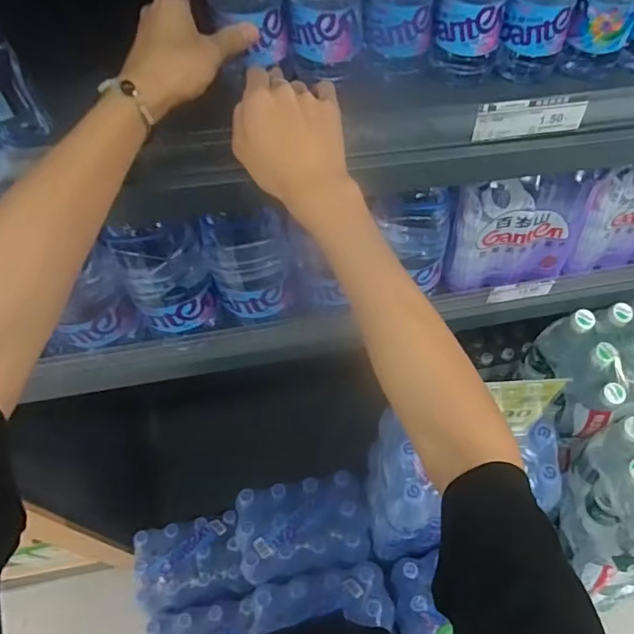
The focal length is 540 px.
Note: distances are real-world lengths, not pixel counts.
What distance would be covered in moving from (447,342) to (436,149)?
23.3 centimetres

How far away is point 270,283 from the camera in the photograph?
71.3cm

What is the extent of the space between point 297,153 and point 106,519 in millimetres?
1393

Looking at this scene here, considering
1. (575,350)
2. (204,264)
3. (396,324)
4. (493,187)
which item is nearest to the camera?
(396,324)

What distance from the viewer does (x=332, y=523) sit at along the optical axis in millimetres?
1078

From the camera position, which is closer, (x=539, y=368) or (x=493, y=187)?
(x=493, y=187)

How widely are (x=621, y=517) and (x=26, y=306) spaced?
28.59 inches

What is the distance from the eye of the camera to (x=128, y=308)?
2.402 ft

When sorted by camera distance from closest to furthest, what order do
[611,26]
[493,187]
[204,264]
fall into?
[611,26] < [493,187] < [204,264]

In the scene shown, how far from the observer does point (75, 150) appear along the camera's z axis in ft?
1.361

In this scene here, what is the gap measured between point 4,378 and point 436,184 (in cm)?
46.1

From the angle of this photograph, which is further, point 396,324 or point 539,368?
point 539,368

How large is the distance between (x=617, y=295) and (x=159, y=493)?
4.521 ft

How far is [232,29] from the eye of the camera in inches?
19.99

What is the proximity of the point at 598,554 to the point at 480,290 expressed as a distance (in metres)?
0.463

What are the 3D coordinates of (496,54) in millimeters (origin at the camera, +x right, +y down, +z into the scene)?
(191, -271, 564)

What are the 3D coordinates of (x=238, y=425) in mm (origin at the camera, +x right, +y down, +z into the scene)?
(-235, 354, 1765)

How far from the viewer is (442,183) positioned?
24.56 inches

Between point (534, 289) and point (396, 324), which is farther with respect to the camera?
point (534, 289)

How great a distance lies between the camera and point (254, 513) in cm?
111.1

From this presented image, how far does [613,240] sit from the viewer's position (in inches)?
28.68

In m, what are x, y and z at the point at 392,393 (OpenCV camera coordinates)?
(0.062, 0.061, 0.416)

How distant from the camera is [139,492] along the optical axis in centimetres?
160.2
